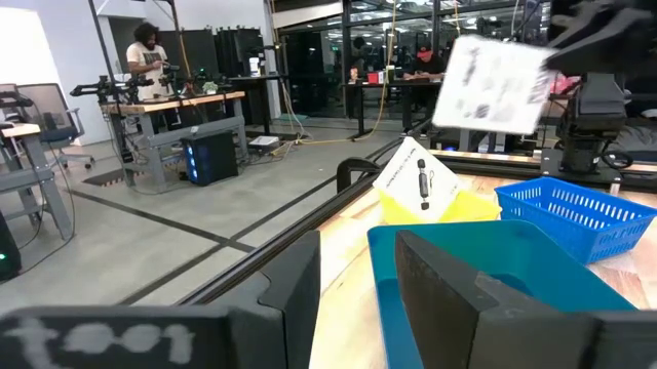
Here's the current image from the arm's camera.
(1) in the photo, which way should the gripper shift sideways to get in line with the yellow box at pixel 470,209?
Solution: right
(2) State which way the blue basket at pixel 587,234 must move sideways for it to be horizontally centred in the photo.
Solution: left
